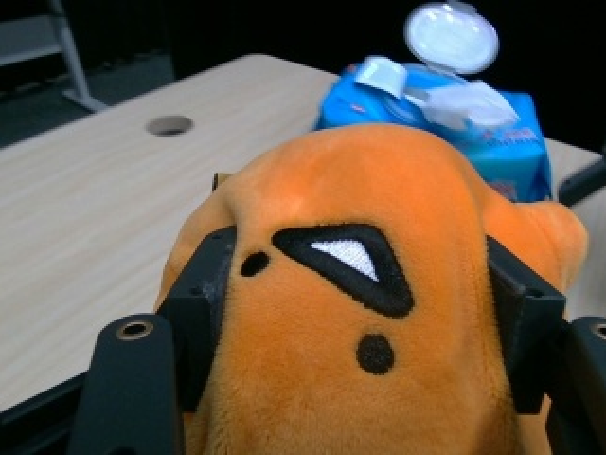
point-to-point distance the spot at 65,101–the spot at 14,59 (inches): 11.5
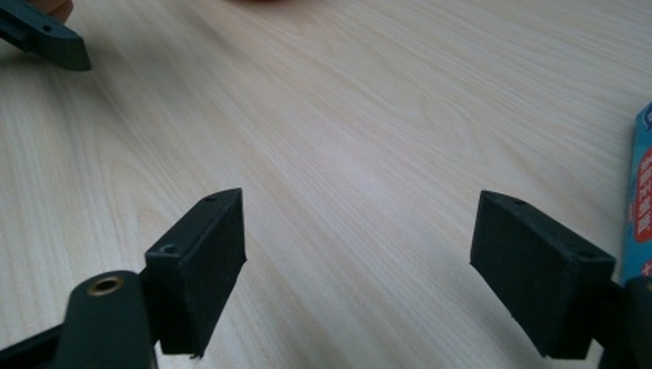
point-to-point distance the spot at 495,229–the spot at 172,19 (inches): 12.6
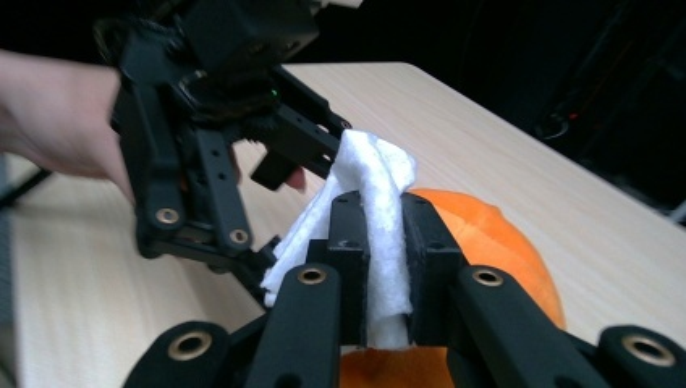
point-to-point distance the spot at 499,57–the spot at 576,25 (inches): 11.0
